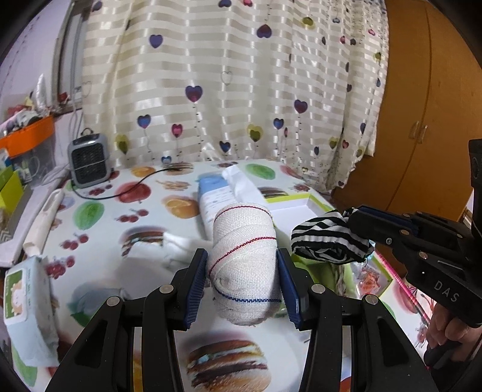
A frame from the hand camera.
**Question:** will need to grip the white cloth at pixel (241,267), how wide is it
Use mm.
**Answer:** 41 mm

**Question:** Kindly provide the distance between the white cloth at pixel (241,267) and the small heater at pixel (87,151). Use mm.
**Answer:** 475 mm

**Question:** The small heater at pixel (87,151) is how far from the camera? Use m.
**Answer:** 0.330 m

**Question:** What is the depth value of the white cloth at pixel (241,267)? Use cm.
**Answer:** 9.5 cm

